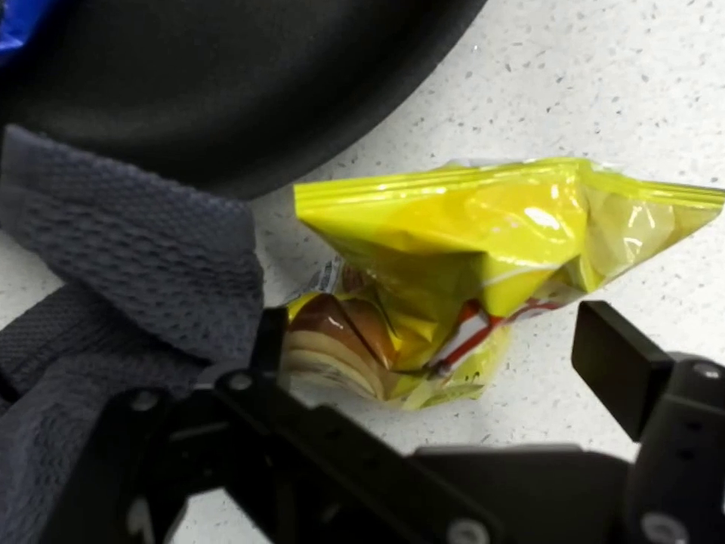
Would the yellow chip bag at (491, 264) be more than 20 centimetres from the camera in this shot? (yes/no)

No.

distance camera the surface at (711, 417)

About 9.6 centimetres.

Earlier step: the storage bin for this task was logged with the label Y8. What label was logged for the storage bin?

The storage bin was logged with the label Y8.

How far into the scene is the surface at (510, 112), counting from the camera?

About 22.7 centimetres.

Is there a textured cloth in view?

Yes, a textured dark gray cloth is in view.

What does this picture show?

A black gripper is positioned around a shiny yellow snack bag on a speckled white surface, with a dark gray cloth and a black pan nearby.

